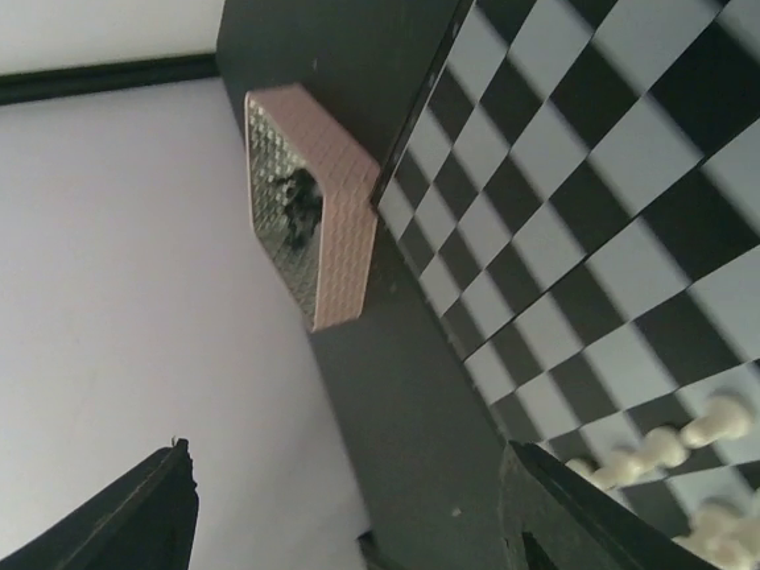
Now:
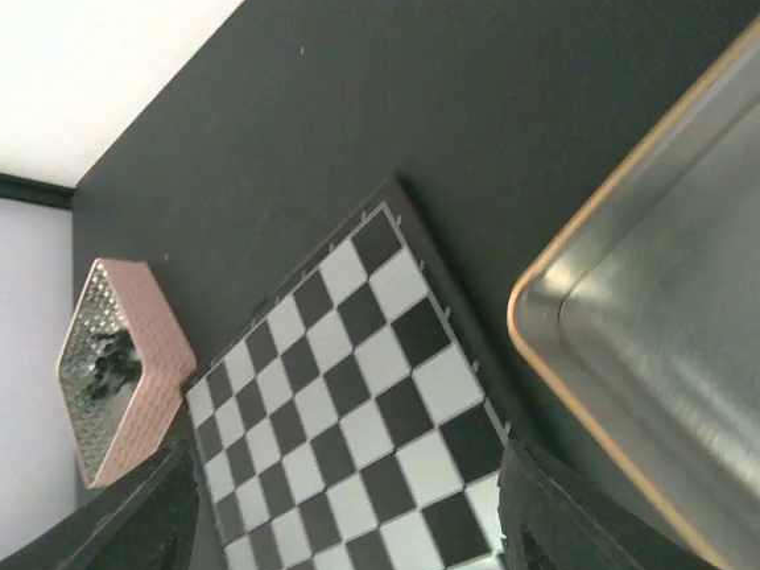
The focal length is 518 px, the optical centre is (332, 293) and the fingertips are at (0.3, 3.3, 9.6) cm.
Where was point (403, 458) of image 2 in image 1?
[718, 165]
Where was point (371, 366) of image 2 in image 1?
[628, 42]
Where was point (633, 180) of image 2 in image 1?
out of view
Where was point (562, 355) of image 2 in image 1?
out of view
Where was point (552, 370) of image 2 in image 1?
out of view
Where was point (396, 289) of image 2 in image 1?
out of view
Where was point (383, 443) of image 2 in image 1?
[677, 160]
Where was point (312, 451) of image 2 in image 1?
[555, 216]
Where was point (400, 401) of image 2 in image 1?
[701, 71]
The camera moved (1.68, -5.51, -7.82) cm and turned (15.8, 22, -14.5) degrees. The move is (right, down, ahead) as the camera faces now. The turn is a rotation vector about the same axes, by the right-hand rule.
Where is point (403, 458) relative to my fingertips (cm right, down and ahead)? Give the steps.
Match in image 1: (718, 165)
Lens distortion: small
With the camera's turn undone = (718, 165) rotated by (-15.8, -22, 14.5) degrees = (466, 380)
Parallax in y = 380 - 458 = -78 px
Pixels from centre = 380 - 293 = 87 px
Depth = (focal length * move down - pixels from centre * move ahead) / parallax = (518 * (-5.51) - 87 * (-7.82)) / (-78) = (-2854.18 - (-680.34)) / (-78) = -2173.84 / (-78) = 27.9 cm
Right of the camera = (x - centre x) * depth / focal length = (403 - 332) * 27.9 / 518 = 3.8 cm
Down from the camera = (y - centre y) * depth / focal length = (458 - 293) * 27.9 / 518 = 8.9 cm
From the fingertips = (right, down, depth) - fingertips = (3.8, 8.9, 27.9) - (0.3, 3.3, 9.6) = (3.5, 5.6, 18.3) cm
If I closed now, would that point be between the fingertips? no
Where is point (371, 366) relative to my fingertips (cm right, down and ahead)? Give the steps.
Match in image 1: (628, 42)
Lens distortion: small
With the camera's turn undone = (628, 42) rotated by (-15.8, -22, 14.5) degrees = (418, 264)
Parallax in y = 264 - 366 = -102 px
Pixels from centre = 264 - 293 = -29 px
Depth = (focal length * move down - pixels from centre * move ahead) / parallax = (518 * (-5.51) - (-29) * (-7.82)) / (-102) = (-2854.18 - 226.78) / (-102) = -3080.96 / (-102) = 30.2 cm
Right of the camera = (x - centre x) * depth / focal length = (371 - 332) * 30.2 / 518 = 2.3 cm
Down from the camera = (y - centre y) * depth / focal length = (366 - 293) * 30.2 / 518 = 4.3 cm
From the fingertips = (right, down, depth) - fingertips = (2.3, 4.3, 30.2) - (0.3, 3.3, 9.6) = (2.0, 1.0, 20.6) cm
If I closed now, would that point be between the fingertips? no
